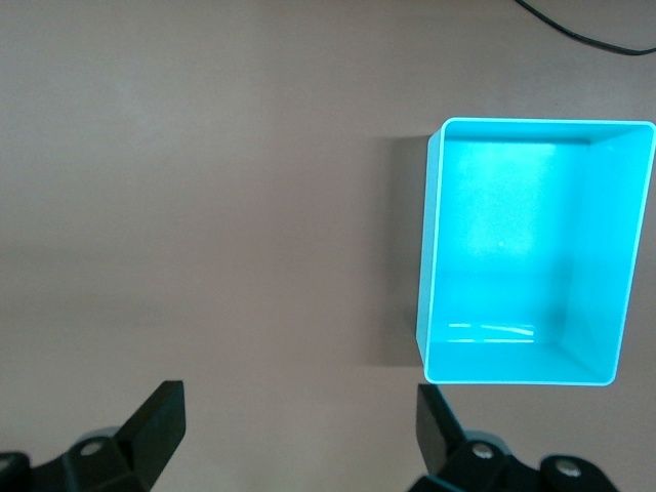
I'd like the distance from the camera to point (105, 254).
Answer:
about 22.3in
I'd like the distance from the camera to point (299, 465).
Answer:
about 25.0in
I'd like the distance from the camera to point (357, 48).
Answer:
about 20.2in
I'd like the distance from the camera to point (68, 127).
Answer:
about 21.0in
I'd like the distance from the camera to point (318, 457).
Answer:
about 24.8in
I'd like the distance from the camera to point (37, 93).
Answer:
about 20.7in
